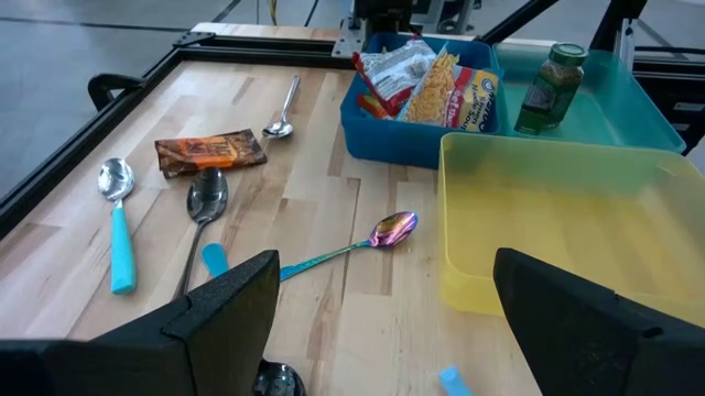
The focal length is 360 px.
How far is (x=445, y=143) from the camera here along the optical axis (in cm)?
39.5

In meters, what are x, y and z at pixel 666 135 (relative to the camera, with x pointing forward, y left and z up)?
(0.418, -0.369, 0.078)

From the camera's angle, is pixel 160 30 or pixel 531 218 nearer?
pixel 531 218

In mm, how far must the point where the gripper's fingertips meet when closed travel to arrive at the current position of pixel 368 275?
239

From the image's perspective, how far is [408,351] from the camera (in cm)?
29.3

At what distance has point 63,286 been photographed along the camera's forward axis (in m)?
0.328

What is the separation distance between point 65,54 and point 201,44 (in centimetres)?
289.3

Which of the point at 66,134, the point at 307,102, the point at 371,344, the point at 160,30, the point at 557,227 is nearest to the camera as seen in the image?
the point at 371,344

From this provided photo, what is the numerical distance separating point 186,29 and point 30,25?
133.8 cm

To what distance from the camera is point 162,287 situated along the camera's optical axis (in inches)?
12.99

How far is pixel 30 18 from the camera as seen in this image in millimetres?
3136

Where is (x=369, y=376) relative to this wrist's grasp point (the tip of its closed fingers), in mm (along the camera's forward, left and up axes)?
(169, -1, -119)

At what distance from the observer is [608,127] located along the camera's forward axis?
1.689 feet

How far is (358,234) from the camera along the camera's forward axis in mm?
376

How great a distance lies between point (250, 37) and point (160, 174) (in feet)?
1.255

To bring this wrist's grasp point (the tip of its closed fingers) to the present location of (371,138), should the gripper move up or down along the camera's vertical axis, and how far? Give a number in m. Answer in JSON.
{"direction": "up", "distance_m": 0.096}

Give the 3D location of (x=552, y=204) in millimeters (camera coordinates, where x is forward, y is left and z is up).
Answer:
(410, -227, -3)

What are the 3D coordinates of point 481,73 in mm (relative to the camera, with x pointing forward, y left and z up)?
(443, -157, 160)

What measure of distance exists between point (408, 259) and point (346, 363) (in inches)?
4.63

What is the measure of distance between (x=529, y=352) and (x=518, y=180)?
0.371 metres

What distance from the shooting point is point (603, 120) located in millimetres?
526

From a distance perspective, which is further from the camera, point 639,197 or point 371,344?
point 639,197

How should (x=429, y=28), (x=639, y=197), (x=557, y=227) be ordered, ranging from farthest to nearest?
1. (x=429, y=28)
2. (x=639, y=197)
3. (x=557, y=227)

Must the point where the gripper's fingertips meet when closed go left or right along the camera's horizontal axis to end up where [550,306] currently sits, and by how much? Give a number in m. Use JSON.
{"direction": "right", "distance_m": 0.034}

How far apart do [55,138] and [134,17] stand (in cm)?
182.0

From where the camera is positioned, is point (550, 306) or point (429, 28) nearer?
point (550, 306)

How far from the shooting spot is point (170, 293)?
0.326 meters
